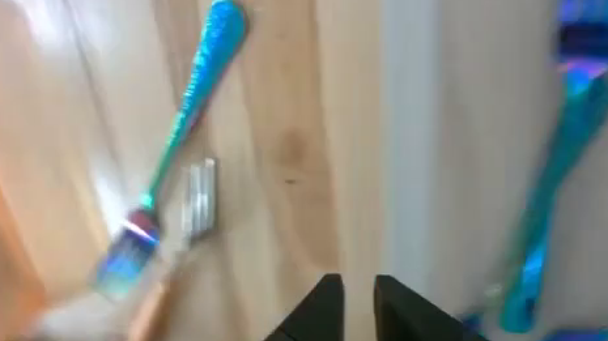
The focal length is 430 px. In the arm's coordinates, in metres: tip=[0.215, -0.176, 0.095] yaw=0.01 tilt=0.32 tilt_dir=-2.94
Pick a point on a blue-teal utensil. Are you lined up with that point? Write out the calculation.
Blue-teal utensil: pixel (602, 3)
Spot straight below the gripper: (411, 173)
Error right in the picture ≈ 0.064 m
Error up in the picture ≈ 0.072 m
Picture right, in the arm's axes = (cos(yaw), sin(yaw)) = (cos(0.01), sin(0.01)) = (1.000, 0.010)
Picture up, in the arm's axes = (-sin(yaw), cos(yaw)) = (-0.010, 1.000)
Move = error right × picture right + error up × picture up = 0.064 × (1.000, 0.010) + 0.072 × (-0.010, 1.000) = (0.063, 0.073) m
Goal = tip + move = (0.215, -0.176) + (0.063, 0.073) = (0.278, -0.103) m
Distance to move = √(0.063² + 0.073²) = 0.096 m
Lined up (within 0.02 m)? 0.096 ≥ 0.02, so no
